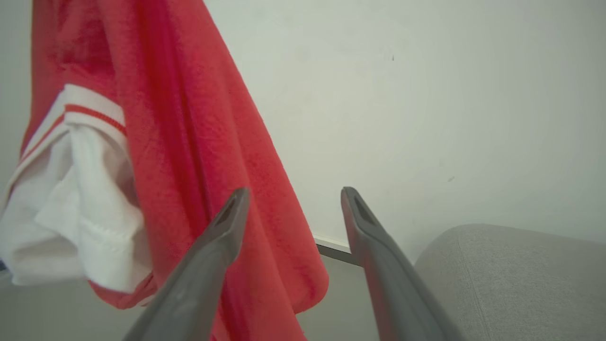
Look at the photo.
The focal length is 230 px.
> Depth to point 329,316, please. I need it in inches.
23.1 inches
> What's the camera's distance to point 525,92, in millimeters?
406 millimeters
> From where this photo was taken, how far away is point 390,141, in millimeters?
533 millimeters
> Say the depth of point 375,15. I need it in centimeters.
44.3 centimeters
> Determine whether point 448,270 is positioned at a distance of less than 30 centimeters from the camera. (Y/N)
N
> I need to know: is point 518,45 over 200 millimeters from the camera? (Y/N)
Y
